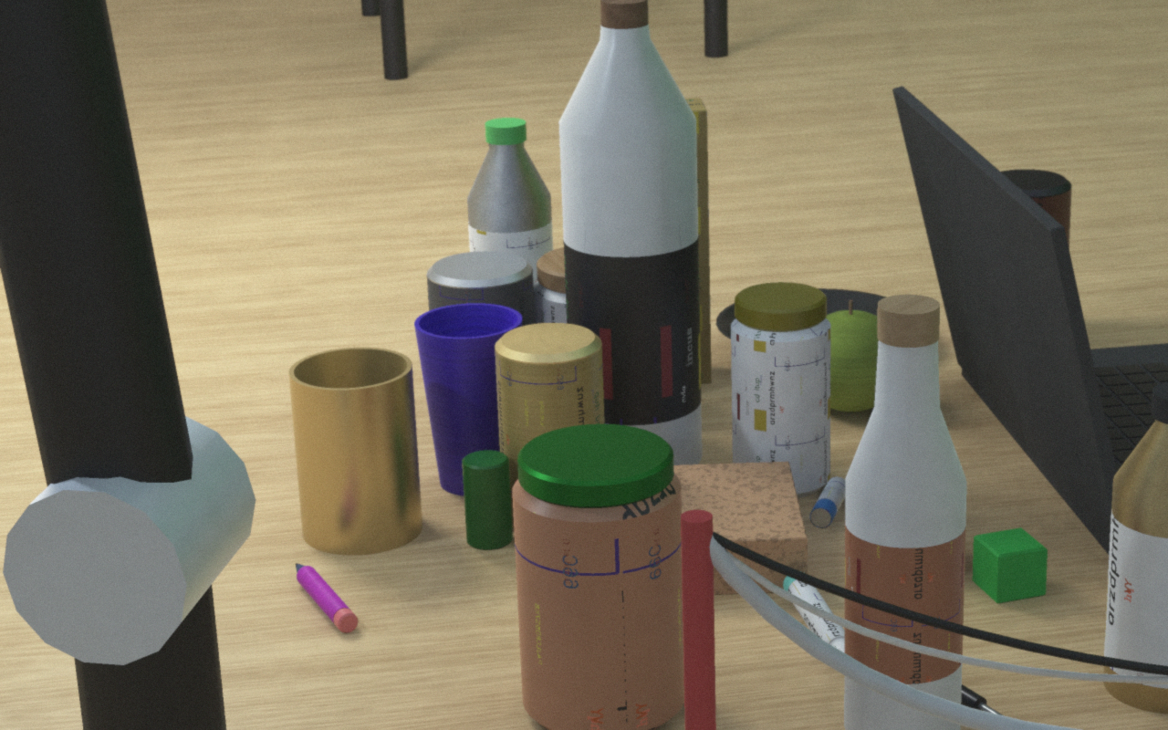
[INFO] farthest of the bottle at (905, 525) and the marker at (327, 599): the marker
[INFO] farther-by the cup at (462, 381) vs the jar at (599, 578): 0.31 metres
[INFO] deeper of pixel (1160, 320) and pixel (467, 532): pixel (1160, 320)
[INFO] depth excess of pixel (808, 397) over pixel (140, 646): 0.43 metres
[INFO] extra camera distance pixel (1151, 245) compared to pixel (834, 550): 0.55 metres
